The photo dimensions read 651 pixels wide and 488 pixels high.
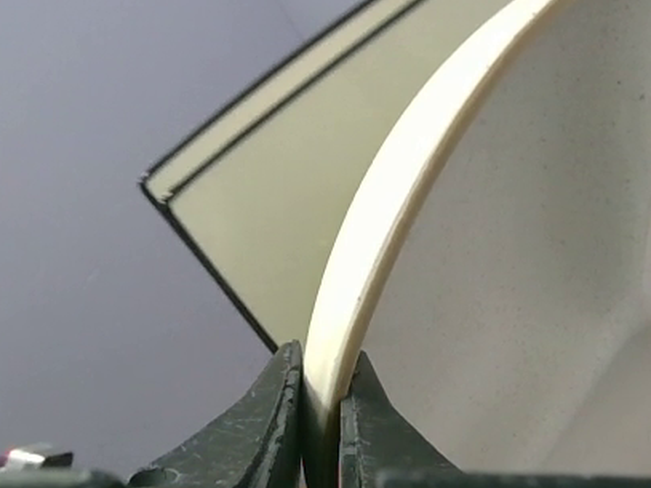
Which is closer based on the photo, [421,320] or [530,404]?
[421,320]

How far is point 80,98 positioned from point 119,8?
0.374ft

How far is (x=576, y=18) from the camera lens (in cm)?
15.7

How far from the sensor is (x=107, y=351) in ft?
2.376

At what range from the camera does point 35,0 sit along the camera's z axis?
68.3cm

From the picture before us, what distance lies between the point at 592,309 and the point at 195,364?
645mm

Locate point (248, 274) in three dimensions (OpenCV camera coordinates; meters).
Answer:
(-0.031, 0.012, 0.253)

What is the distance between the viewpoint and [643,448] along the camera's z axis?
0.224 metres

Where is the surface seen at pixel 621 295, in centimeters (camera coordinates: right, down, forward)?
(10.3, 1.8, 21.3)

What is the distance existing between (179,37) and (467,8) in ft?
1.921

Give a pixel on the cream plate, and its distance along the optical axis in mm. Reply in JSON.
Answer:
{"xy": [591, 256], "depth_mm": 201}

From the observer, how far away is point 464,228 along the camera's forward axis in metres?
0.169

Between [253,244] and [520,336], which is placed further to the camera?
[253,244]

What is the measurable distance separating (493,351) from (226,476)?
0.128m

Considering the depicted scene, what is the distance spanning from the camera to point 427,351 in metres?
0.168

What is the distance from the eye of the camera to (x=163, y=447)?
0.764 meters

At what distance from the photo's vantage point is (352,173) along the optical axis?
0.859ft

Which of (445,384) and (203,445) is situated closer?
(203,445)
